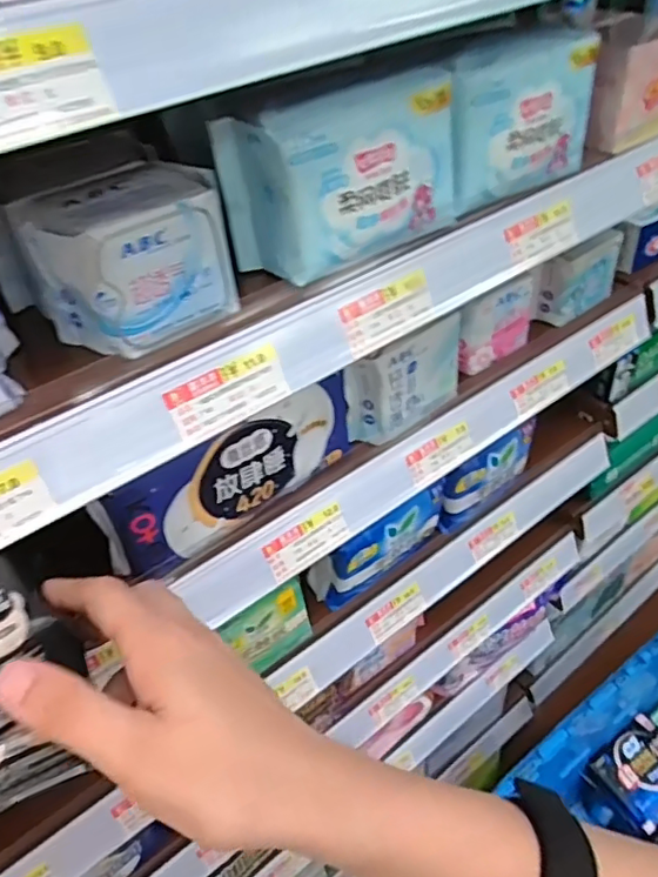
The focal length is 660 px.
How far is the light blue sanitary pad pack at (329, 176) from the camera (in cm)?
36.0
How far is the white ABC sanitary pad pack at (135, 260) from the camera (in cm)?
32.8
